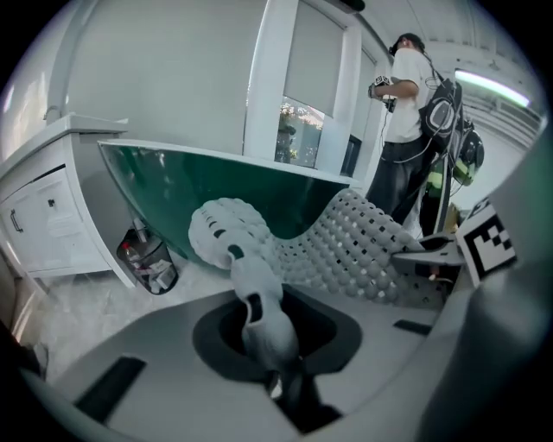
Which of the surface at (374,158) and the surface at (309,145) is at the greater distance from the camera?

The surface at (374,158)

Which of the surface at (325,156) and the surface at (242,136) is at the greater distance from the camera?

The surface at (325,156)

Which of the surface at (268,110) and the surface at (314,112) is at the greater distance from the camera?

The surface at (314,112)

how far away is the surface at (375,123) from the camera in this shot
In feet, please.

4.5 ft

